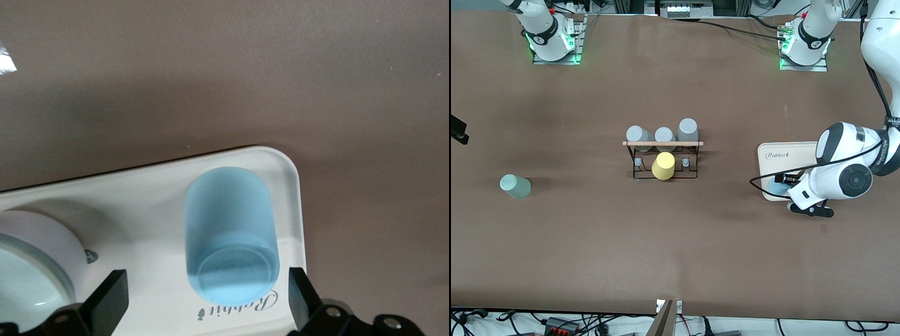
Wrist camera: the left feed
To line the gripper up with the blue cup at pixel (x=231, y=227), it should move 0.013m to the right and 0.029m up.
